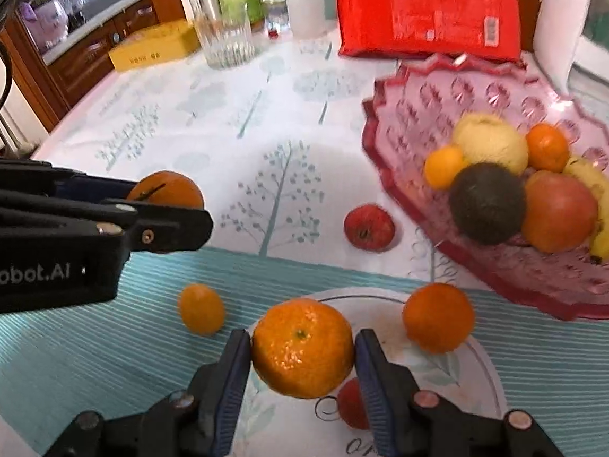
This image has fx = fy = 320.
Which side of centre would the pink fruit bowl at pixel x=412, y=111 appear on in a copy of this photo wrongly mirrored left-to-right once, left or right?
left
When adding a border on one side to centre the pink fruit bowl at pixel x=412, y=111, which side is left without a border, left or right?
left
